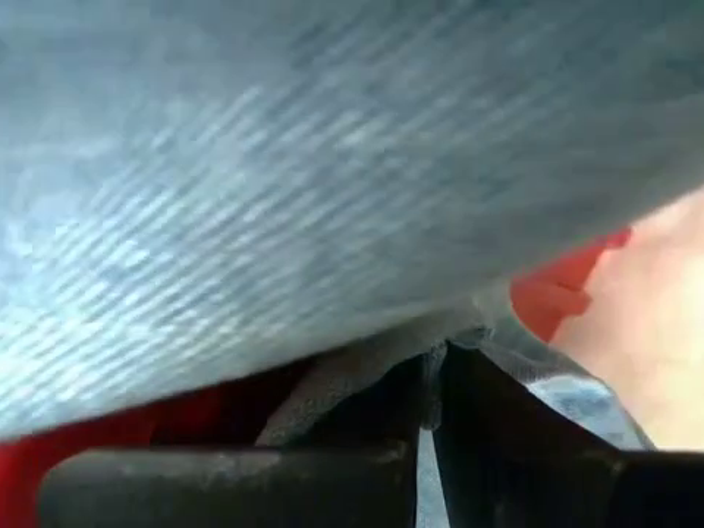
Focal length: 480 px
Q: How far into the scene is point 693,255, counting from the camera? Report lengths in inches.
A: about 6.8 inches
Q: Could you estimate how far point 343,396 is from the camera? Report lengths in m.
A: about 0.073 metres
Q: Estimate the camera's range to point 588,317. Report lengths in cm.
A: about 19.4 centimetres
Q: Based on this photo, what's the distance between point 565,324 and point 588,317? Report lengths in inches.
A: about 0.4 inches
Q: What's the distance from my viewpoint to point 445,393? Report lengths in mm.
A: about 82 millimetres
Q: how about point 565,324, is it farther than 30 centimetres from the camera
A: no
